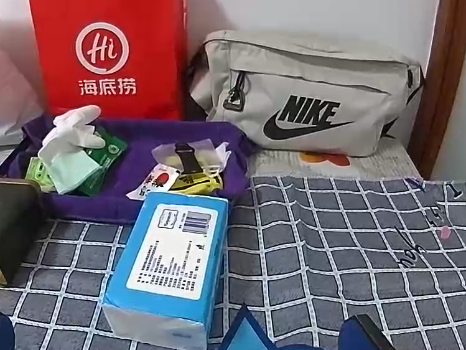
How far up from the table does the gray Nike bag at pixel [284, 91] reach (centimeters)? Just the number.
16.3
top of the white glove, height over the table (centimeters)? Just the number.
8.0
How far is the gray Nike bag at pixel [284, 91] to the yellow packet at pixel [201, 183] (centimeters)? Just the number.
20.2
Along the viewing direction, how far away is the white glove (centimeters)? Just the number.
51.4
